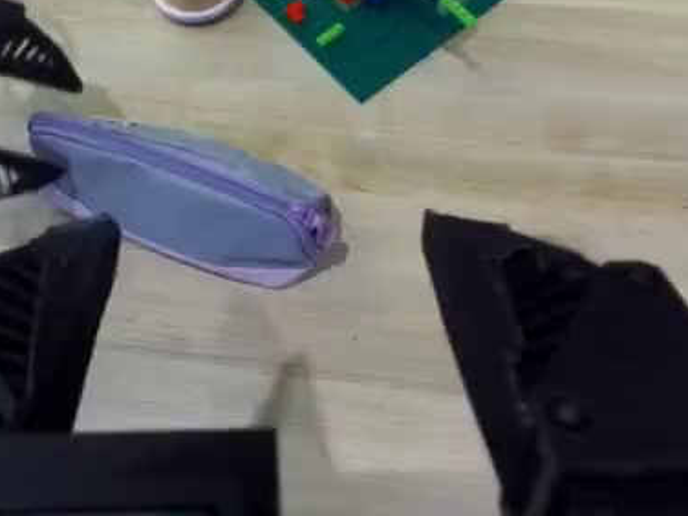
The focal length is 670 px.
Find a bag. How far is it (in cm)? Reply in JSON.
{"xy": [204, 204], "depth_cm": 41.1}
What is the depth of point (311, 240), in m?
0.417
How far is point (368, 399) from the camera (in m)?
0.434
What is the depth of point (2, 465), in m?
0.097
